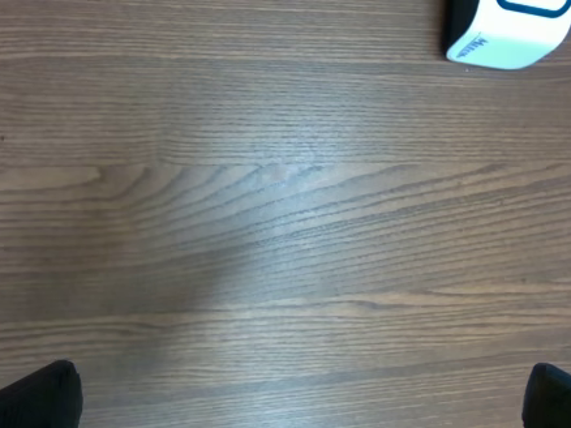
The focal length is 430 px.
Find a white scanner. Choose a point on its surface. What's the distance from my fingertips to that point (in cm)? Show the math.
Where the fingertips would meet: pixel (293, 385), depth ≈ 9.5 cm
White scanner: pixel (506, 33), depth ≈ 34.6 cm
Ahead = object depth − fingertip depth = 34.6 − 9.5 = 25.1 cm
Right of the fingertips ≈ 17.3 cm
Down from the fingertips ≈ -20.1 cm
Total distance = √(ahead² + right² + down²) = √(25.1² + 17.3² + (-20.1)²) = 36.5 cm
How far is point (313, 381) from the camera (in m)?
0.390
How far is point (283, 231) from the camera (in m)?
0.375
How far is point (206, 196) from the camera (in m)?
0.359
